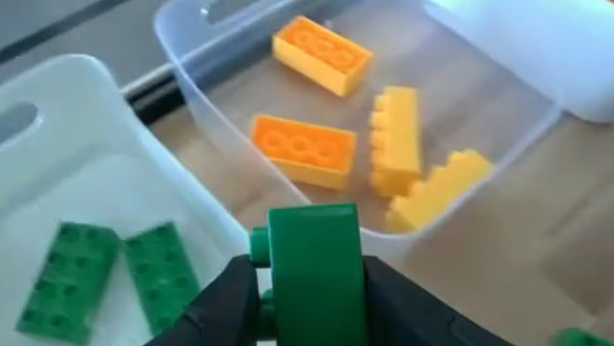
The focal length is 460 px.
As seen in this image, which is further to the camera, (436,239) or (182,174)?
(436,239)

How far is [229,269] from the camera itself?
0.314 ft

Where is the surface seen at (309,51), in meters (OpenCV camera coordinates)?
(0.001, -0.088, 0.339)

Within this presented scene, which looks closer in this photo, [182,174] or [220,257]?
[182,174]

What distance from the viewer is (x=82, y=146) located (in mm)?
285

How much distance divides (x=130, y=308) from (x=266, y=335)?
19.0 cm

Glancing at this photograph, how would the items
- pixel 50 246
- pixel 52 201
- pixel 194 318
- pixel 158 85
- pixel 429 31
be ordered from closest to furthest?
1. pixel 194 318
2. pixel 50 246
3. pixel 52 201
4. pixel 158 85
5. pixel 429 31

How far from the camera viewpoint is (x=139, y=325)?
0.244m

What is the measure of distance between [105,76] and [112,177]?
0.076 meters

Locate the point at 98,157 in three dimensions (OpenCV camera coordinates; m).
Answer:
(-0.140, -0.011, 0.296)

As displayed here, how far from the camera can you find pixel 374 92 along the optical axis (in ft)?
1.129

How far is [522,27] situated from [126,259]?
0.302 metres

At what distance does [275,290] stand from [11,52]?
1.863 m

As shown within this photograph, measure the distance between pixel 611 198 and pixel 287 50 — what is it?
0.775 ft

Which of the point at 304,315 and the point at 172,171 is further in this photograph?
the point at 172,171

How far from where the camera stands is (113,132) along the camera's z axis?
285 millimetres

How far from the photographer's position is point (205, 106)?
0.888 feet

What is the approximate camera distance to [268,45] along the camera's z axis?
1.160ft

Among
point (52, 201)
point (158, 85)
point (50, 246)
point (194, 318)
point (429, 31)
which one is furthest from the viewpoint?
point (429, 31)

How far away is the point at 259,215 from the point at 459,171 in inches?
4.78

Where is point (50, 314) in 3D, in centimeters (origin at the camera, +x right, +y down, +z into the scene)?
(-13.9, 7.6, 23.1)

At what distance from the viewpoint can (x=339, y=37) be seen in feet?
1.123

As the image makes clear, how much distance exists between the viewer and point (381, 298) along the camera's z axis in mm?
84
